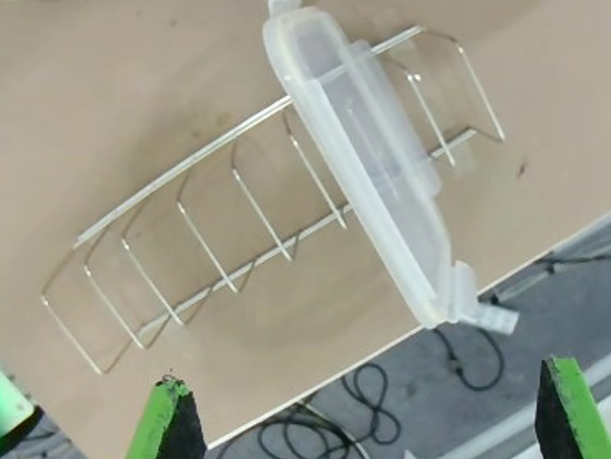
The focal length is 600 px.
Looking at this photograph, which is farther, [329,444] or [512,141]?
[329,444]

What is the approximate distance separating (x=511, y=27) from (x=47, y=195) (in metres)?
0.37

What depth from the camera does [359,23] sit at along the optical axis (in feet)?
1.31

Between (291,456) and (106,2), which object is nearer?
(106,2)

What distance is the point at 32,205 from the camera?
1.450ft

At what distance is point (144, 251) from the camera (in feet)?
1.47

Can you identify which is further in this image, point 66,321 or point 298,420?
point 298,420

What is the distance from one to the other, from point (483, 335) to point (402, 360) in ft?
0.70

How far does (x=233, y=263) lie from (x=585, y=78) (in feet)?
0.97

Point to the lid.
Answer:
[367, 167]

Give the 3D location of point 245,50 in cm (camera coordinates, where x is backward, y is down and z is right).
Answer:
(-41.0, -12.6, -4.4)

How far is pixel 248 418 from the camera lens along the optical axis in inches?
18.73

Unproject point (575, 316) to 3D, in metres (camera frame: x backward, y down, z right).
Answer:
(-1.402, 0.220, 0.682)

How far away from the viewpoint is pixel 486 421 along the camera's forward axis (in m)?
1.48

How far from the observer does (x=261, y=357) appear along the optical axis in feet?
1.51

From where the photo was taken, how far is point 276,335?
0.46 metres

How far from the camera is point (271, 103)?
1.369 ft

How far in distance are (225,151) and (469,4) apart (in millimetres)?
203
